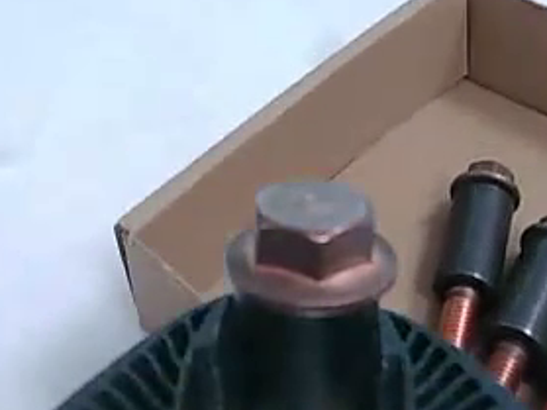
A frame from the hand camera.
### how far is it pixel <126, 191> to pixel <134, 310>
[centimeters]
Estimated: 5.6 centimeters.

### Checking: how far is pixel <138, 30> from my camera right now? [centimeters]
Its depth is about 40.0 centimeters.

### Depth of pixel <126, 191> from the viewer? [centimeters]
I'd estimate 32.2 centimeters.

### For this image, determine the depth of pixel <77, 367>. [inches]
Close to 10.5 inches.

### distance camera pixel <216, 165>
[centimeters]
27.0 centimeters, roughly.

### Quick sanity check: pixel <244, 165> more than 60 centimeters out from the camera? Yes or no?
No

